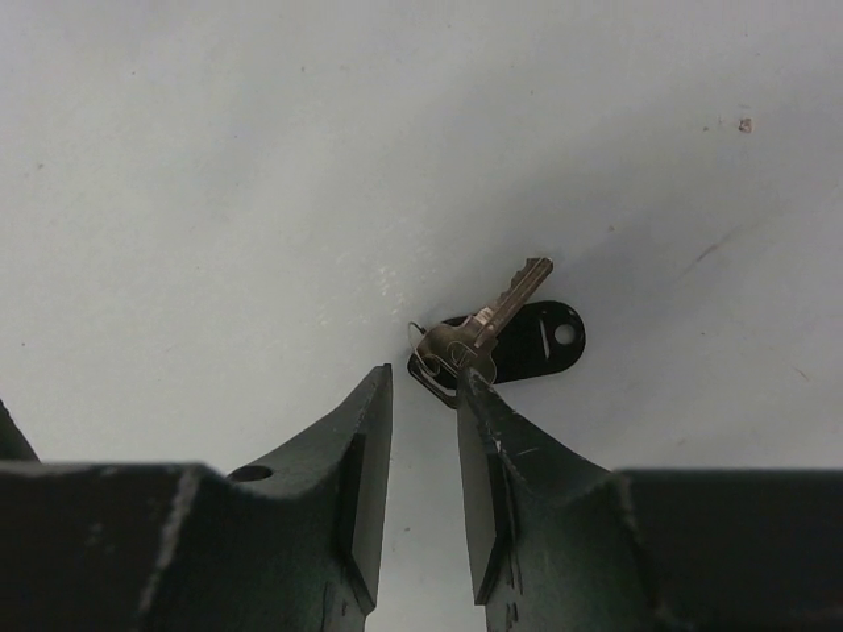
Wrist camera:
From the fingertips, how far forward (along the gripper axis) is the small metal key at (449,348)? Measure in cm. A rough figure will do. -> That'd be 1 centimetre.
